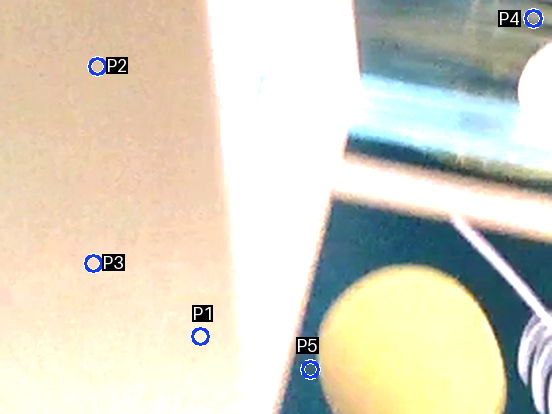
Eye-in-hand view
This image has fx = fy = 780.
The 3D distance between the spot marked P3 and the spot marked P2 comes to 1.5 inches.
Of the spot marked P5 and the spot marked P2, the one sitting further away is the spot marked P5.
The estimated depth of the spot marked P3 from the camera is 5.7 inches.
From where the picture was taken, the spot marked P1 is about 5.8 inches away.
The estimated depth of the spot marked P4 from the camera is 26.5 inches.
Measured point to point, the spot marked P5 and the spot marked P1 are 26.9 inches apart.
